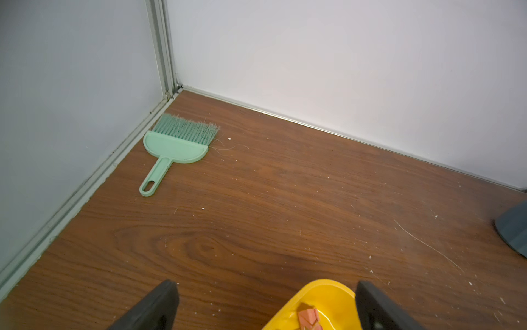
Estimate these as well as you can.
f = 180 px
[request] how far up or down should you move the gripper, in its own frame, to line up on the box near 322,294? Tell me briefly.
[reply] 13.9 cm down in the tool frame.
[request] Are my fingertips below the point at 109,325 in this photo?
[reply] No.
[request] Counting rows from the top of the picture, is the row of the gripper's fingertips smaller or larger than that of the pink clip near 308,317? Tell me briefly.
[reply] The row number is smaller for the gripper's fingertips.
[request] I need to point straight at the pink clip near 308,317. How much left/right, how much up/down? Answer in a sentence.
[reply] Translate 5.7 cm right and 16.7 cm down.
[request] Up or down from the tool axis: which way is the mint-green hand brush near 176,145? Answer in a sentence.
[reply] Move the gripper down.
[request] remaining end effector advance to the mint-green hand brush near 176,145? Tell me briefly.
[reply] 30.6 cm ahead.
